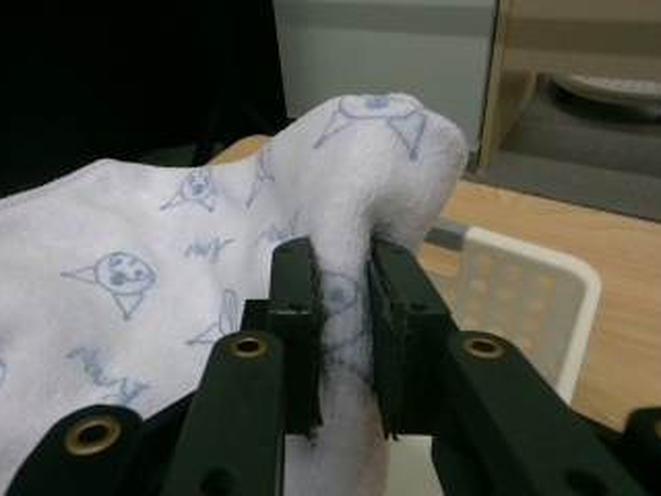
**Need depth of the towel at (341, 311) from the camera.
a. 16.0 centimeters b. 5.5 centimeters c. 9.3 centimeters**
c. 9.3 centimeters

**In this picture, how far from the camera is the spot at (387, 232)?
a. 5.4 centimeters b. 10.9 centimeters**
b. 10.9 centimeters

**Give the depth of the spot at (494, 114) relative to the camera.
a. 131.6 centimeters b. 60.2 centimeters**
a. 131.6 centimeters

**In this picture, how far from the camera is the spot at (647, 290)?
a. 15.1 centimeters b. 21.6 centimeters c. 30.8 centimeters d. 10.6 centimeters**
c. 30.8 centimeters

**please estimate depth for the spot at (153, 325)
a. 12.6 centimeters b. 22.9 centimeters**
a. 12.6 centimeters

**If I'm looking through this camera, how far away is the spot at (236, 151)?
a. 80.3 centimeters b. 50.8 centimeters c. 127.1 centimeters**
b. 50.8 centimeters

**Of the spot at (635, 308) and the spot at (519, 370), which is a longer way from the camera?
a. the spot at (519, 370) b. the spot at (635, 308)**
b. the spot at (635, 308)

